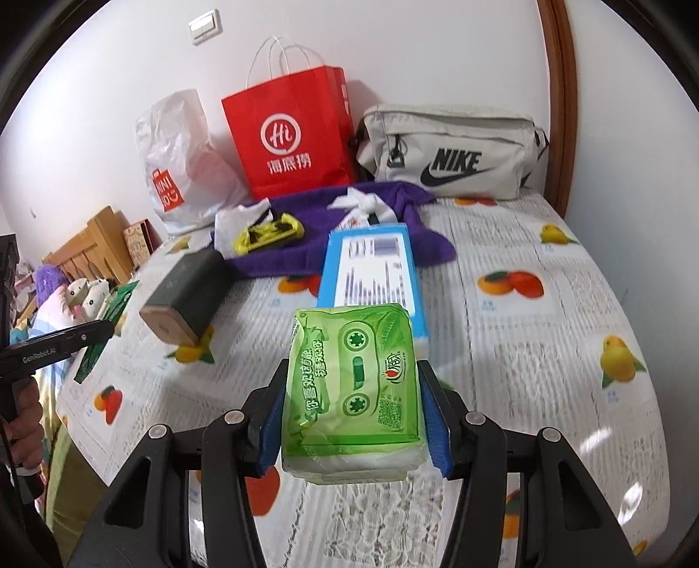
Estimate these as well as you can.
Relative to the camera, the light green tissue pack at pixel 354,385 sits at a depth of 9.6 centimetres.
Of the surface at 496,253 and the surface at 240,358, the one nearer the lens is the surface at 240,358.
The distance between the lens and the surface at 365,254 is 26.1 centimetres.
